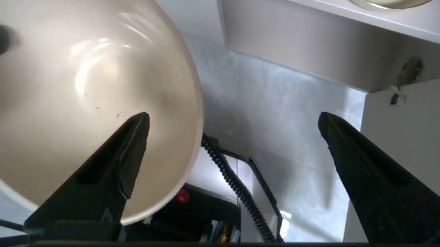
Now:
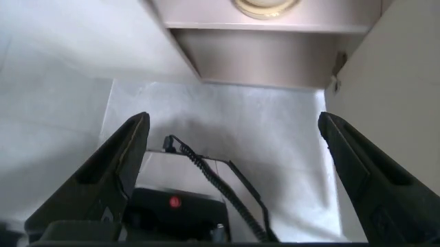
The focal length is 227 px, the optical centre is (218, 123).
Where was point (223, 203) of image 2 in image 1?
[237, 207]
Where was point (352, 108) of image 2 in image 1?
[417, 139]
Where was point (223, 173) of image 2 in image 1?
[243, 174]
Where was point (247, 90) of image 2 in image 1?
[273, 68]
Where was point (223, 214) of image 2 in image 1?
[234, 217]
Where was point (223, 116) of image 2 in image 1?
[240, 92]
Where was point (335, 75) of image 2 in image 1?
[397, 86]
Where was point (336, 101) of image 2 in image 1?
[387, 116]
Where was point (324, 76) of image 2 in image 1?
[371, 79]
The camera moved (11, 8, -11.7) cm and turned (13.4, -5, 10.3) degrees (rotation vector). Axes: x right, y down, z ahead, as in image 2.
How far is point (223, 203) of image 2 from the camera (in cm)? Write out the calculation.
In image 1: (237, 207)
Lens distortion: small
Corrected for the turn = (237, 207) rotated by (-13.4, 5, -10.3) degrees = (283, 268)
Parallax in y = 268 - 203 = 65 px
Pixels from centre = 268 - 123 = 145 px
Depth = (focal length * move down - pixels from centre * move ahead) / parallax = (227 * 8 - 145 * (-11.7)) / 65 = (1816 - (-1696.5)) / 65 = 3512.5 / 65 = 54.0 cm
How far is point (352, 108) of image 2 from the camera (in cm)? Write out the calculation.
In image 1: (417, 139)
Lens distortion: small
Corrected for the turn = (417, 139) rotated by (-13.4, 5, -10.3) degrees = (466, 155)
Parallax in x = 466 - 352 = 114 px
Pixels from centre = 466 - 218 = 248 px
Depth = (focal length * move right - pixels from centre * move ahead) / parallax = (227 * 11 - 248 * (-11.7)) / 114 = (2497 - (-2901.6)) / 114 = 5398.6 / 114 = 47.4 cm
